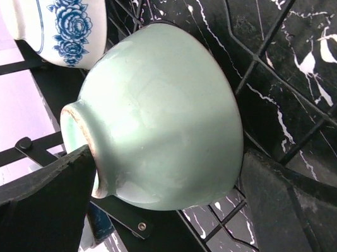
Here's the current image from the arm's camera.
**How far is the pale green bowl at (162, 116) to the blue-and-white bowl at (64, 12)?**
about 13.1 centimeters

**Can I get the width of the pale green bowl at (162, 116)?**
about 7.0 centimeters

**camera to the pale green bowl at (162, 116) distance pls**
about 11.9 centimeters

